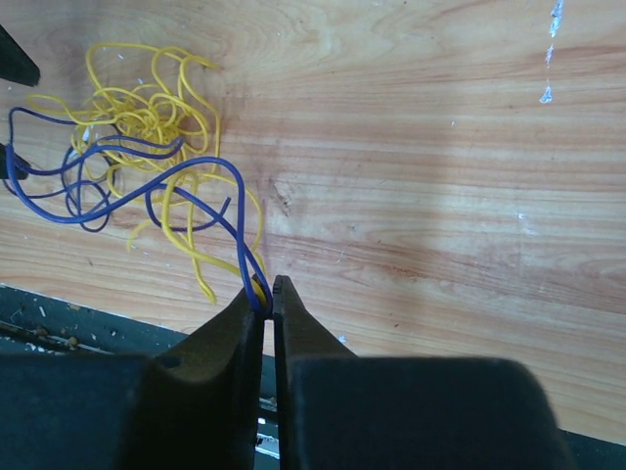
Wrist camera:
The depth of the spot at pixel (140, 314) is 25.8cm.
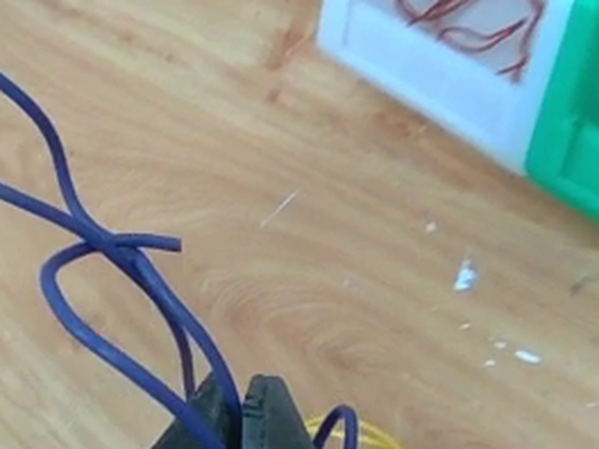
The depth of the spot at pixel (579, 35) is 32.0cm.
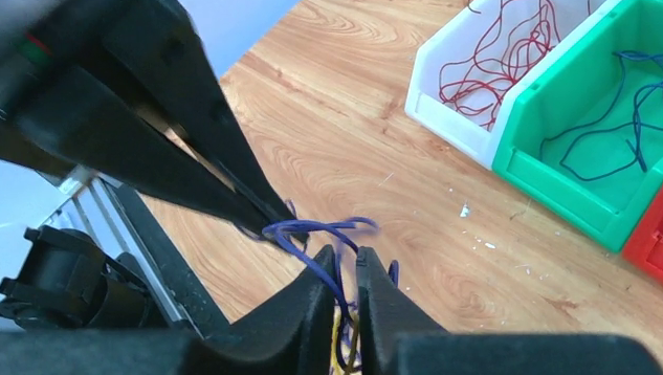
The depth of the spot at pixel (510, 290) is 34.3cm.
